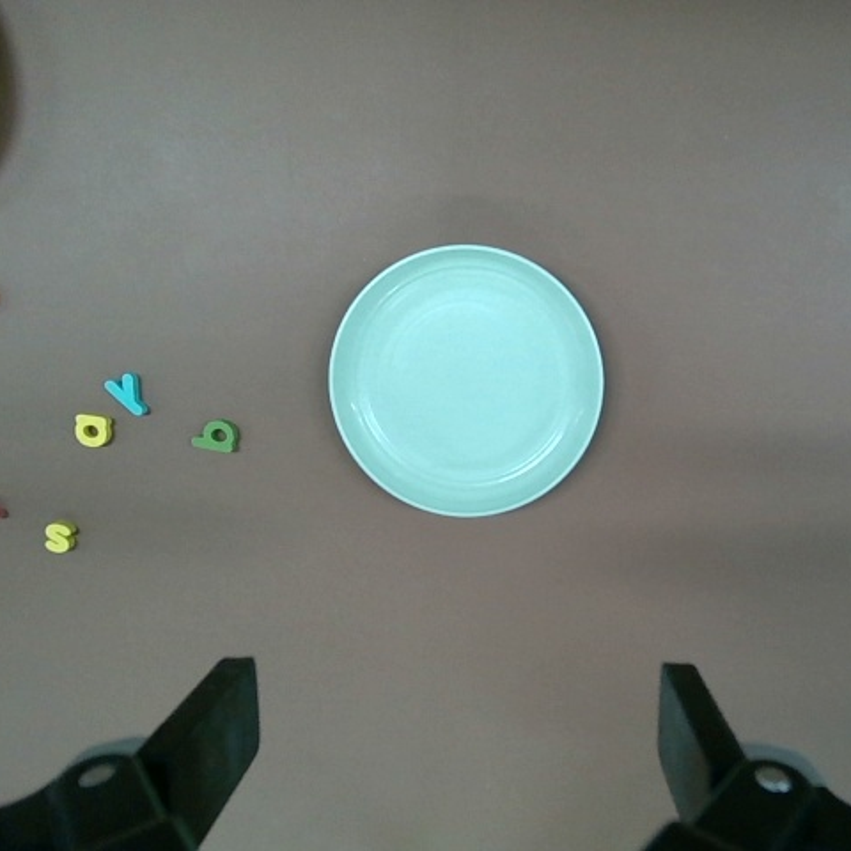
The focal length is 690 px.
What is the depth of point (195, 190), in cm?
50.0
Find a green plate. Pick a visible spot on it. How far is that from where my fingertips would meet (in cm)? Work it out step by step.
Where the fingertips would meet: at (464, 678), depth ≈ 16.4 cm
Green plate: at (467, 380), depth ≈ 51.8 cm
Ahead = object depth - fingertip depth = 51.8 - 16.4 = 35.4 cm
Right of the fingertips ≈ -2.1 cm
Down from the fingertips ≈ -9.6 cm
Distance = √(ahead² + right² + down²) = √(35.4² + (-2.1)² + (-9.6)²) = 36.7 cm
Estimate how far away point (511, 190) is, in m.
0.496
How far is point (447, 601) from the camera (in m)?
0.560
